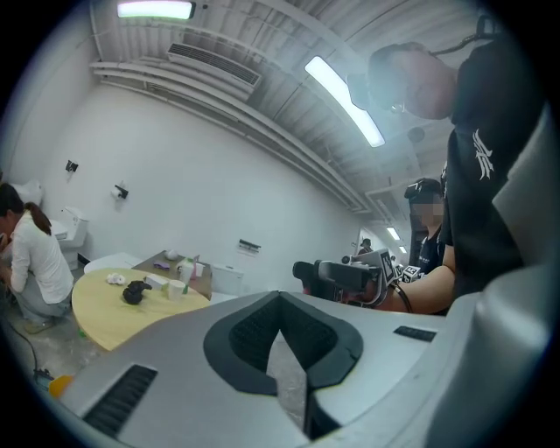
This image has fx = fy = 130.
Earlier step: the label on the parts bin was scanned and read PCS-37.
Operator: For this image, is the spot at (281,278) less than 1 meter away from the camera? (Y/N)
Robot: N.
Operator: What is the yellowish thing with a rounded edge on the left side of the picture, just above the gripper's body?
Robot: It is a table with a few small items on top.
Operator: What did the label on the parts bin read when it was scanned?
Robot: The label on the parts bin read PCS-37.
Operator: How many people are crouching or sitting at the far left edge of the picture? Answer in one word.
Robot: One
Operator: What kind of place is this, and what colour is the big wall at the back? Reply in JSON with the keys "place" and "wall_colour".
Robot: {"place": "indoor room", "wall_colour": "white"}
